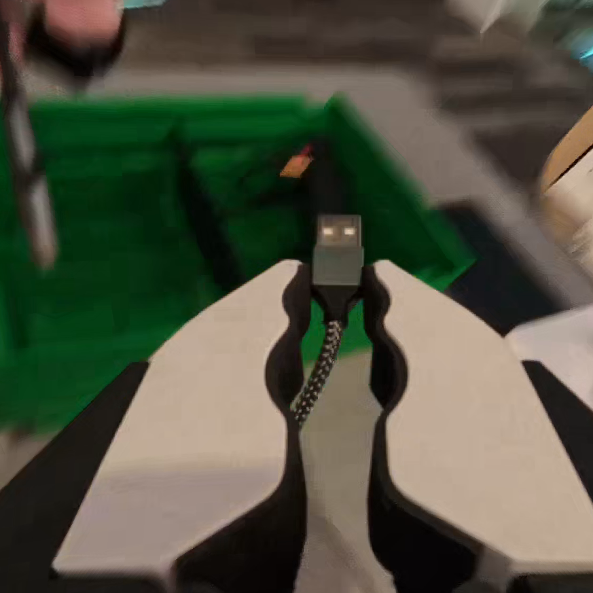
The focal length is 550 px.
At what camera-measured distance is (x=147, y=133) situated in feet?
1.42

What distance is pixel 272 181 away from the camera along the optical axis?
0.49m

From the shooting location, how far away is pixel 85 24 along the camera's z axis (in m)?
0.20

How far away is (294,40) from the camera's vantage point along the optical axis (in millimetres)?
2418

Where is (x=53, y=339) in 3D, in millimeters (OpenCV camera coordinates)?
(-160, 30, 385)

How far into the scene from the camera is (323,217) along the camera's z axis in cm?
15.4

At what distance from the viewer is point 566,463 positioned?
73mm

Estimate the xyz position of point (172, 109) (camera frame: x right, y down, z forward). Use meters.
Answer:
(-0.090, -0.141, 0.423)

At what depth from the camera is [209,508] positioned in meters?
0.07

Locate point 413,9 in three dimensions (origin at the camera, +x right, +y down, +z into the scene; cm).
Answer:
(66.8, -159.1, 299.2)

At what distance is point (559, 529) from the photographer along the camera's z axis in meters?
0.07

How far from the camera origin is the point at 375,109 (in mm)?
674
